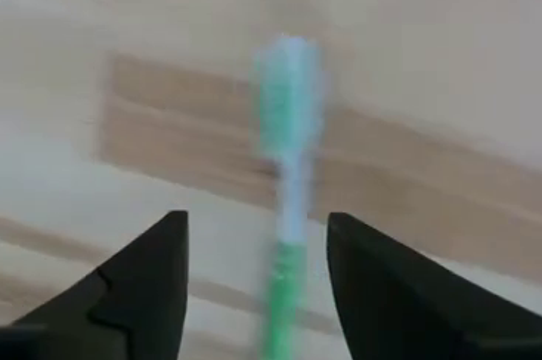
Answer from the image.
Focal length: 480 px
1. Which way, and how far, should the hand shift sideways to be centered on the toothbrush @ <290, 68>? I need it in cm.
right 1.2 cm
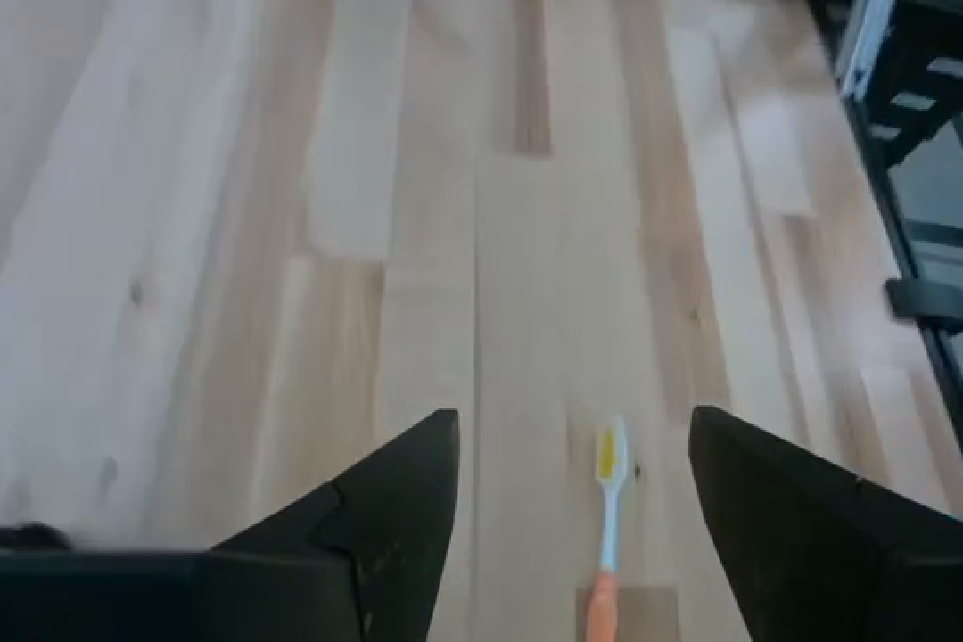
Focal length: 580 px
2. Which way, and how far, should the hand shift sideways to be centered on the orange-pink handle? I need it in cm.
right 2.0 cm
